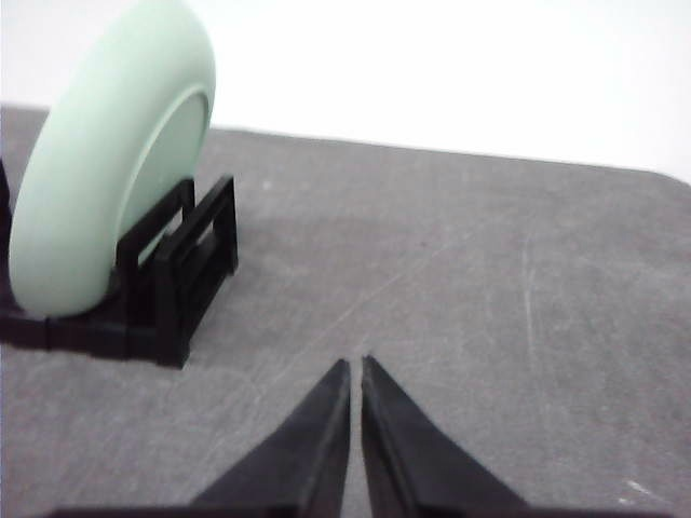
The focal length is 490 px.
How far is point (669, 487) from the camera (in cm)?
25.3
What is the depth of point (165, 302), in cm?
27.6
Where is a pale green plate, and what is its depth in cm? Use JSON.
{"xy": [121, 137], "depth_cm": 22.5}
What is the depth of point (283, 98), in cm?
68.4
